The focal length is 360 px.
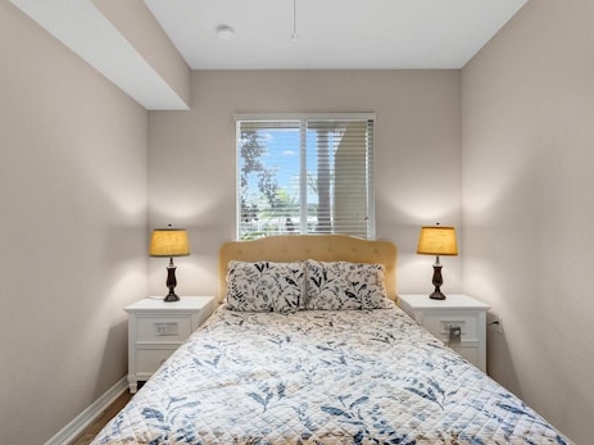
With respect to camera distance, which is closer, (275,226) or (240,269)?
(240,269)

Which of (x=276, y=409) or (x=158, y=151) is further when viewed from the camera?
(x=158, y=151)

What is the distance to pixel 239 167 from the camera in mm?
3349

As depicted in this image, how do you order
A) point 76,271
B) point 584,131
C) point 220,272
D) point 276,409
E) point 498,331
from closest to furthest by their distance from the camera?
1. point 276,409
2. point 584,131
3. point 76,271
4. point 498,331
5. point 220,272

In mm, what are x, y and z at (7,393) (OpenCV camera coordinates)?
(-1376, 811, 1719)

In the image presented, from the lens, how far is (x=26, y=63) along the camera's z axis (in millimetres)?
1857

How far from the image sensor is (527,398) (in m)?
2.35

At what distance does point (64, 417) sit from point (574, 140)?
130 inches

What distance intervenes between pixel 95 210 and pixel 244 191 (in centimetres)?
126

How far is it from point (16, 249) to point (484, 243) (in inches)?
122

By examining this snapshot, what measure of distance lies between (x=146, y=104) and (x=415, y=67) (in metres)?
2.41

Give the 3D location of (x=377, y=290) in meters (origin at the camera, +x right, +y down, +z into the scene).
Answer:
(0.61, 0.52, 2.73)

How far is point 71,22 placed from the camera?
1.87 m

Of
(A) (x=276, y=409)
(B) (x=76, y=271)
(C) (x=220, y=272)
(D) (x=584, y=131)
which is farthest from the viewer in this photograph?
(C) (x=220, y=272)

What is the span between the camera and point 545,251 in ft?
7.14

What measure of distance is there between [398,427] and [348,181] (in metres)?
2.42

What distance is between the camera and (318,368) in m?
1.61

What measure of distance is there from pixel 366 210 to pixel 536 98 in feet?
5.02

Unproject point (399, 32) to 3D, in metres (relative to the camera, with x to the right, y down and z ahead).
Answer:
(0.77, -1.42, 2.71)

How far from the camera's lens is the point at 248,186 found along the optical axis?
11.0 ft

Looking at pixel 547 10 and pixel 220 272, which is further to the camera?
pixel 220 272

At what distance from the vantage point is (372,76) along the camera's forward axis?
3305mm

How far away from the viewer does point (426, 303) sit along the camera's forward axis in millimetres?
2849
